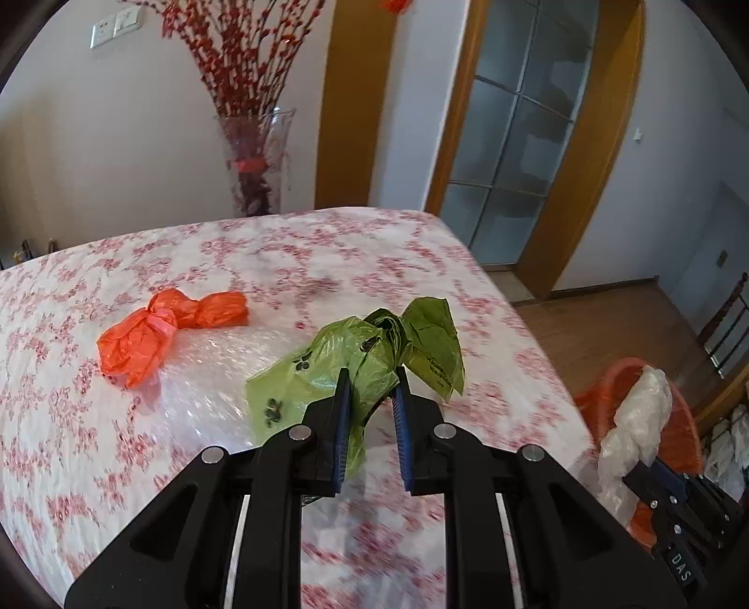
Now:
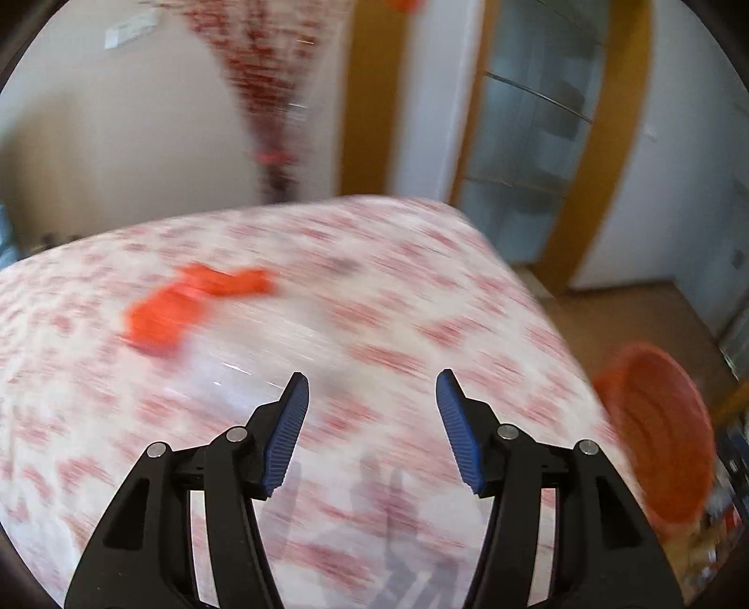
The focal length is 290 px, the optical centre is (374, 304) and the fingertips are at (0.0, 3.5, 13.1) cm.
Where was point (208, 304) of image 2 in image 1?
[181, 333]
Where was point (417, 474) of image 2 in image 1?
[399, 515]
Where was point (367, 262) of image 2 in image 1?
[347, 282]
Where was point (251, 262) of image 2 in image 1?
[225, 283]
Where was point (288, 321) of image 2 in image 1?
[261, 351]
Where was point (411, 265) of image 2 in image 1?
[393, 285]
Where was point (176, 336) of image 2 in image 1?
[149, 368]
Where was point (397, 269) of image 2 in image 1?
[378, 289]
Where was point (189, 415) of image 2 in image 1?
[166, 456]
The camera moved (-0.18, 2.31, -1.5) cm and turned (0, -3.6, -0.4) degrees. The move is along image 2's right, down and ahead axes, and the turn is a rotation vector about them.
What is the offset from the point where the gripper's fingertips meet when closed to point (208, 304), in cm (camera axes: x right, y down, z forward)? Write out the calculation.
Same point in image 1: (181, 333)
Lens distortion: too large to triangulate
Estimated depth: about 19.9 cm
Right of the camera: about -12.9 cm
Down from the camera: about 0.0 cm
From the fingertips = (right, down, depth) - fingertips = (-12.9, 0.0, 19.9) - (0.0, 3.5, 13.1) = (-12.9, -3.5, 6.8) cm
Between the fingers? no
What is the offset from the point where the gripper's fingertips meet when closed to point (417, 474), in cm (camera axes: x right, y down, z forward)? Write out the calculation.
Same point in image 1: (399, 515)
Lens distortion: too large to triangulate
Estimated depth: about 16.2 cm
Right of the camera: about 2.8 cm
Down from the camera: about 11.0 cm
From the fingertips = (right, down, depth) - fingertips = (2.8, 11.0, 16.2) - (0.0, 3.5, 13.1) = (2.8, 7.5, 3.1) cm
Between the fingers? no
